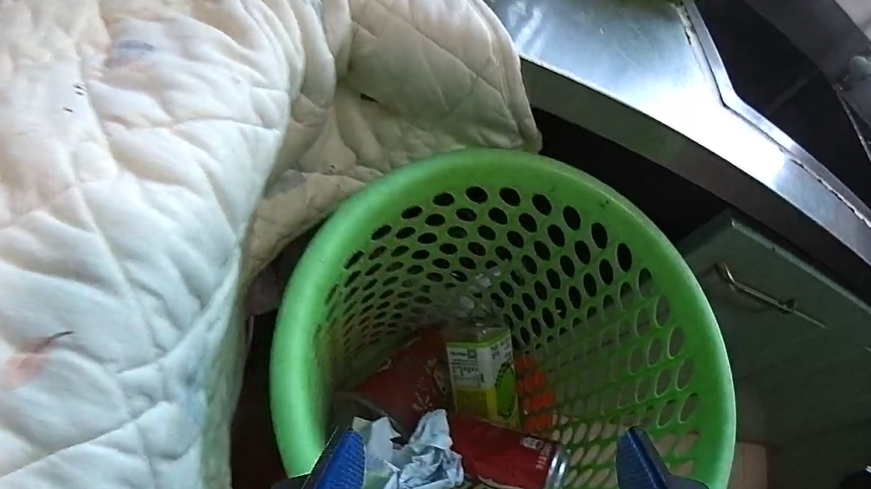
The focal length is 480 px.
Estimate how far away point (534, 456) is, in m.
0.330
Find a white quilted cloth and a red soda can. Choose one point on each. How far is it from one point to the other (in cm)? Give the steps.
White quilted cloth: at (199, 54), depth ≈ 13.8 cm
Red soda can: at (514, 470), depth ≈ 32.4 cm
Offset across the image ≈ 24.6 cm
Depth offset = 32.4 - 13.8 = 18.6 cm
Straight-line distance = √(offset across the image² + depth offset²) = √(24.6² + 18.6²) = 30.8 cm
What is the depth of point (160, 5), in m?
0.137
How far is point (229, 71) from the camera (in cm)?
14.5
